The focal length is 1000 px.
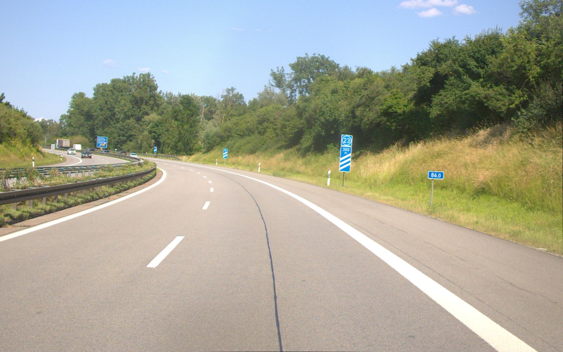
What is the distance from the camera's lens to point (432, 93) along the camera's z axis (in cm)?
6654

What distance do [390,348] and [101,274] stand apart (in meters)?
6.44

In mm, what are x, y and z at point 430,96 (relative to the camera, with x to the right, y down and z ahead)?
(10008, -4999, 66716)

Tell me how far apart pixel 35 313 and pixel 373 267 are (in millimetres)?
5769

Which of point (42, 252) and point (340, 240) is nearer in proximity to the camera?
point (42, 252)

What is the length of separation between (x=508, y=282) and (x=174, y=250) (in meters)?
6.61

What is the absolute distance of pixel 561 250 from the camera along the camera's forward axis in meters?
17.2

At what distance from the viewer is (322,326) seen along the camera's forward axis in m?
9.45

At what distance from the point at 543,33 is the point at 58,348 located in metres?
41.1

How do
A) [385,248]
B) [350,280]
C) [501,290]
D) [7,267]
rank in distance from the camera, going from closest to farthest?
[501,290]
[350,280]
[7,267]
[385,248]

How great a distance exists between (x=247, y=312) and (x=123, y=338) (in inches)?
72.5

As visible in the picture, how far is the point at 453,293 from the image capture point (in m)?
11.6

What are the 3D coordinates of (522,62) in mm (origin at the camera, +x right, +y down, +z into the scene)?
(10939, -4893, 45230)

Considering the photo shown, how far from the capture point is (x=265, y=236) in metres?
20.5

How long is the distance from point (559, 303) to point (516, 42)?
35.8m

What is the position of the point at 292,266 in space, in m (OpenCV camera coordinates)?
(0.18, 1.37, 14.68)

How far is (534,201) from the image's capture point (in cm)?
3294

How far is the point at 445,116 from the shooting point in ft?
228

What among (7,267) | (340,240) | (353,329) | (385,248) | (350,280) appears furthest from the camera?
(340,240)

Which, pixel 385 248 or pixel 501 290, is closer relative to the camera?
pixel 501 290

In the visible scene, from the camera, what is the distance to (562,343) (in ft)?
27.5

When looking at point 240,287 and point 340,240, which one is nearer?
point 240,287

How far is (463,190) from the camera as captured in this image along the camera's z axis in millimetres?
43057
